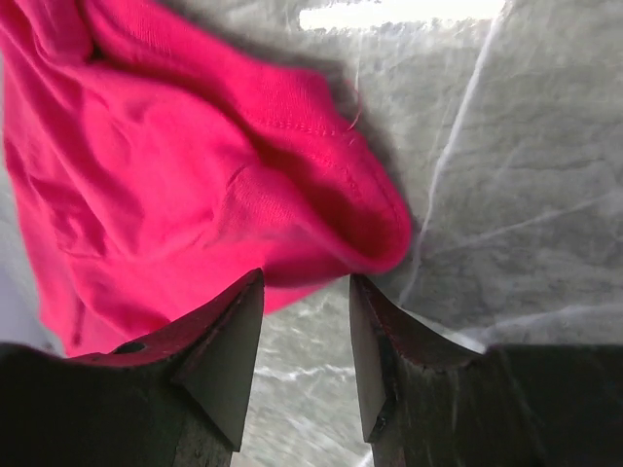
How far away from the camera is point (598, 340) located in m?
0.11

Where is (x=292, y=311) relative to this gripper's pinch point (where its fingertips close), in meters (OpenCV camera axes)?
(-0.008, 0.021, 0.037)

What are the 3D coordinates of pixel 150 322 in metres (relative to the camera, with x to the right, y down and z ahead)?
(-0.116, 0.063, 0.262)

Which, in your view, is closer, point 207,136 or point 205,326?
point 205,326

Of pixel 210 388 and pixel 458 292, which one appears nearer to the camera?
pixel 210 388

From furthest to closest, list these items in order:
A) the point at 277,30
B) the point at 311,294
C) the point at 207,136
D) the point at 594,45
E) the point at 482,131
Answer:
the point at 311,294 → the point at 207,136 → the point at 277,30 → the point at 482,131 → the point at 594,45

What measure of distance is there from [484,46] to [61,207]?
26.4 centimetres

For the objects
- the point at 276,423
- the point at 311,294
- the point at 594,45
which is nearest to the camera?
the point at 594,45

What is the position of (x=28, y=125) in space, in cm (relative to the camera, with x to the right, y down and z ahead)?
(-17.6, -6.5, 22.9)

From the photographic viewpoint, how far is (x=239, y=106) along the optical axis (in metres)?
0.13

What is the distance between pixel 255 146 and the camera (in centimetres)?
13.7

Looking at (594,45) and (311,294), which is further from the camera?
(311,294)

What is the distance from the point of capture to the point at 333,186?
0.13 m

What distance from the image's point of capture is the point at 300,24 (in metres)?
0.11

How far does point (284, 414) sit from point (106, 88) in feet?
0.69

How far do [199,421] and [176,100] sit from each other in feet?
0.38

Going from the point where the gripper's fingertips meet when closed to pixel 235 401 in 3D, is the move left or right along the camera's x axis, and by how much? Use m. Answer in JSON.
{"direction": "left", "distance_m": 0.017}

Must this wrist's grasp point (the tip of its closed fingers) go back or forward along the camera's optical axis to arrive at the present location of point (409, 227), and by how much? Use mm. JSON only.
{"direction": "back", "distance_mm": 27}

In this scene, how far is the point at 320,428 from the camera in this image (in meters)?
0.23

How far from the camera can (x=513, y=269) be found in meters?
0.11

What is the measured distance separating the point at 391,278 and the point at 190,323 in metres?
0.07

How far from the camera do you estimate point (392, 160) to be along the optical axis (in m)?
0.12

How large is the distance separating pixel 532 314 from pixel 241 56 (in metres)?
0.12

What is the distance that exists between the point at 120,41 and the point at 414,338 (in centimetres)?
15.2

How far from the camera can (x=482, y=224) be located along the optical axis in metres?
0.11

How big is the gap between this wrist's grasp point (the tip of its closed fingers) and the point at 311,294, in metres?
0.02

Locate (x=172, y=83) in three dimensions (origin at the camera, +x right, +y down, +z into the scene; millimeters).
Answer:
(-55, -56, 144)
